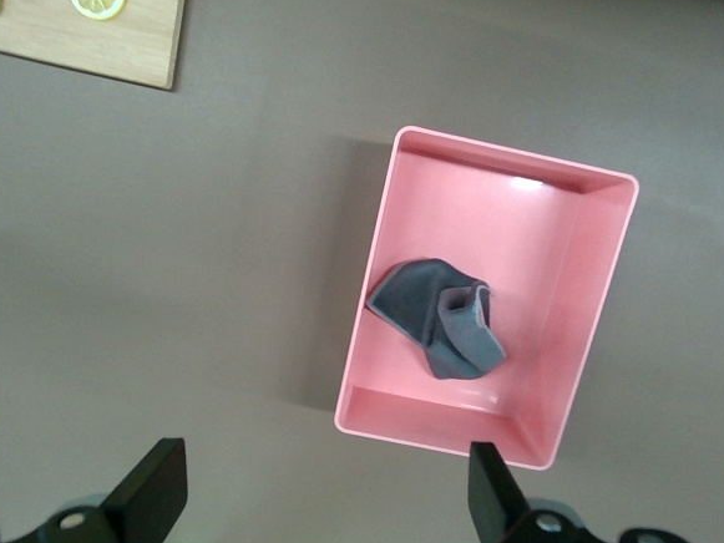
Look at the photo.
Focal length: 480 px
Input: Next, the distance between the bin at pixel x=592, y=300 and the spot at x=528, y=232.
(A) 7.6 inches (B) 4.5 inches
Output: (B)
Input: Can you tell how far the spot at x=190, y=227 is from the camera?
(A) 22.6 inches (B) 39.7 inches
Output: (A)
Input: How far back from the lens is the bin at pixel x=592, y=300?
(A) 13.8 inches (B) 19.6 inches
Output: (B)
